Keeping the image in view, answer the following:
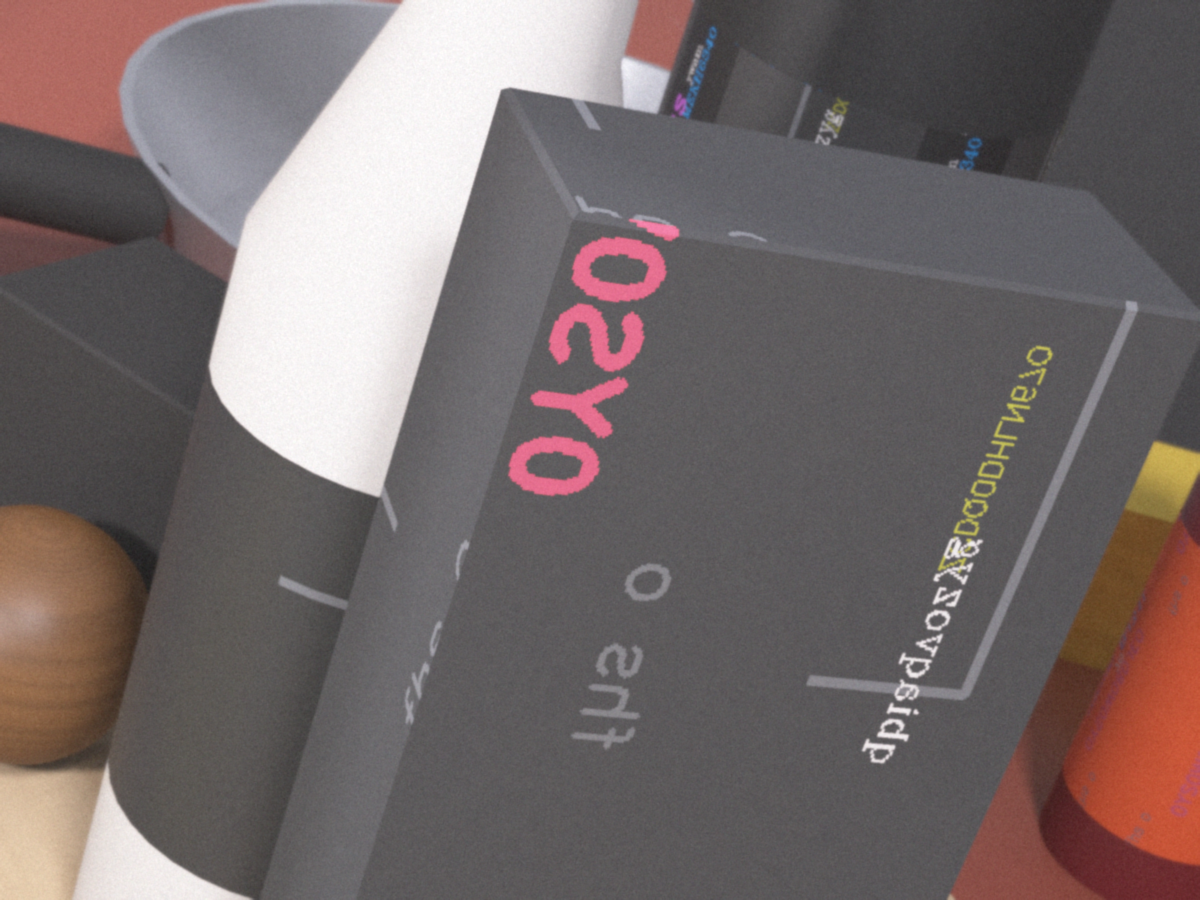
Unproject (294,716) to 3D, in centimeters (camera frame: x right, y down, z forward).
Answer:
(-4.6, 4.0, 39.0)

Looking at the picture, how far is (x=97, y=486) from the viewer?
0.495 m

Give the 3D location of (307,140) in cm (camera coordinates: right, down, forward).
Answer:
(-4.2, -4.5, 37.5)

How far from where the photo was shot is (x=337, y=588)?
0.379 m

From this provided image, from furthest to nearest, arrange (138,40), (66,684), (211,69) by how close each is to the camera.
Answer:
(138,40) → (211,69) → (66,684)

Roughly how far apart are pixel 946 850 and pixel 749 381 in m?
0.085

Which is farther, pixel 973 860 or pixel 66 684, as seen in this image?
pixel 973 860

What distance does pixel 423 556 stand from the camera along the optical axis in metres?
0.325

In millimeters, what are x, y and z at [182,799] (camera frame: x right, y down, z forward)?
(-64, 54, 403)

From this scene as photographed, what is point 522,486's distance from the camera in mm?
307

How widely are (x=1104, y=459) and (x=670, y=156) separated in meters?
0.067

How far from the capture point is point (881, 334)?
0.309 m

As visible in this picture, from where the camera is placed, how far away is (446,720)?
32.2cm

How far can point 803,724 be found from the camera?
338mm

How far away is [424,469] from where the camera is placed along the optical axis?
0.328 meters

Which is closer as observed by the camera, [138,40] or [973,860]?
[973,860]

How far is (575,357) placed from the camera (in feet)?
0.981

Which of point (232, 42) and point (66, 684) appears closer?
point (66, 684)

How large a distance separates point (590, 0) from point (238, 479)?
87 mm

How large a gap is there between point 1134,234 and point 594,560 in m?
0.872

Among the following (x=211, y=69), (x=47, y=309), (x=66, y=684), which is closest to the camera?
(x=66, y=684)

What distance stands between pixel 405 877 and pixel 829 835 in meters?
0.058

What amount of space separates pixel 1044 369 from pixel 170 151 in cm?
41.2
